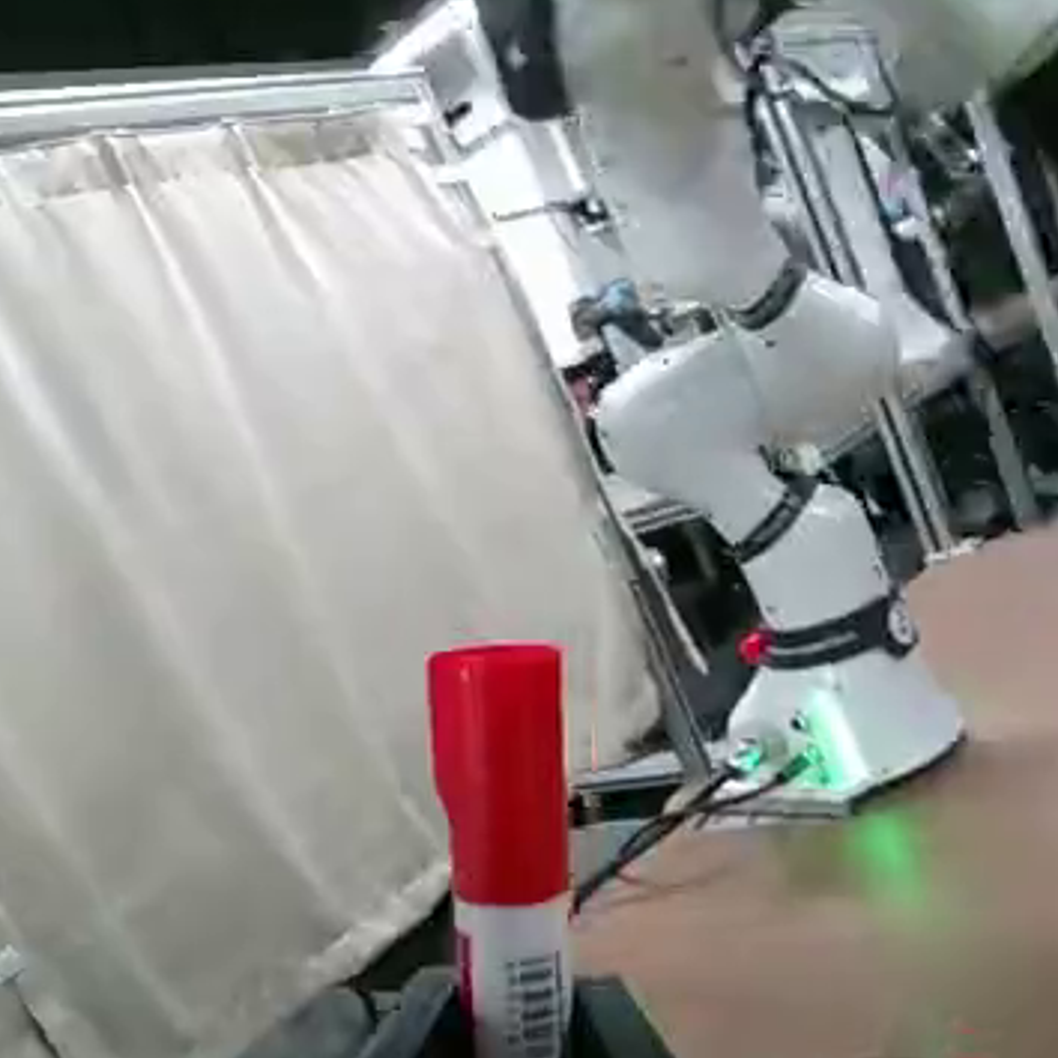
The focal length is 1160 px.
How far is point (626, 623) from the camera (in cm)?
199.2
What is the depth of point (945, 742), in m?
0.964
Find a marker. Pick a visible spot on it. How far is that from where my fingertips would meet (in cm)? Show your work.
Where the fingertips would meet: at (532, 1014), depth ≈ 15.6 cm
Marker: at (494, 694), depth ≈ 13.5 cm
Ahead = object depth − fingertip depth = 13.5 − 15.6 = -2.1 cm
Right of the fingertips ≈ -0.3 cm
Down from the fingertips ≈ -4.5 cm
Total distance = √(ahead² + right² + down²) = √((-2.1)² + (-0.3)² + (-4.5)²) = 5.0 cm
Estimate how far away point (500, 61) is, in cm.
66.9
